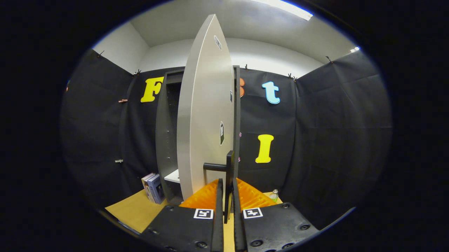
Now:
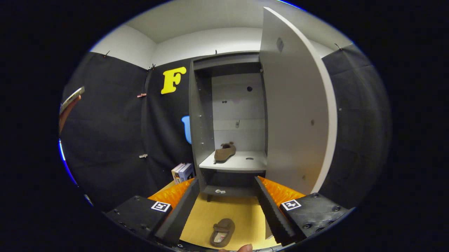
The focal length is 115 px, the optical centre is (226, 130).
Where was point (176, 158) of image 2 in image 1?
[149, 167]
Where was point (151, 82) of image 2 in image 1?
[133, 89]
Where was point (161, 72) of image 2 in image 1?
[144, 79]
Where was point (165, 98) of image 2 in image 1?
[143, 107]
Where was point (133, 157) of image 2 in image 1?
[109, 161]
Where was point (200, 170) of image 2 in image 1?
[166, 182]
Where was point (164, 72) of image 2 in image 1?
[146, 80]
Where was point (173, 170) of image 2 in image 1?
[143, 179]
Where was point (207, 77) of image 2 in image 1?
hidden
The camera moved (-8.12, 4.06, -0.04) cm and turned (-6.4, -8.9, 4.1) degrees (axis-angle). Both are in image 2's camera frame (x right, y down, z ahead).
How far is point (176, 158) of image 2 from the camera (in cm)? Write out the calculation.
Match in image 1: (149, 167)
Lens distortion: too large to triangulate
Estimated depth ≈ 93.8 cm
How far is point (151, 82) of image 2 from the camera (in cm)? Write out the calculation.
Match in image 1: (133, 89)
Lens distortion: too large to triangulate
Estimated depth ≈ 91.2 cm
